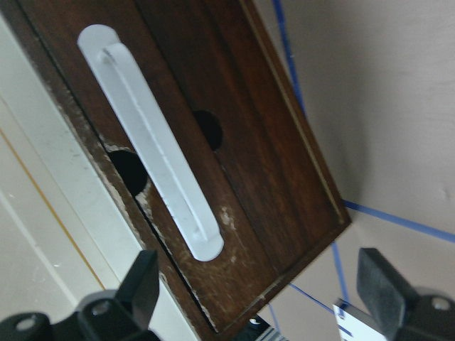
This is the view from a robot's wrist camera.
The span of the handle at (116,70) along its longest direction is 21 centimetres.
From the lens, the handle at (116,70) is about 23 centimetres away.
The real width of the handle at (116,70) is roughly 3 centimetres.
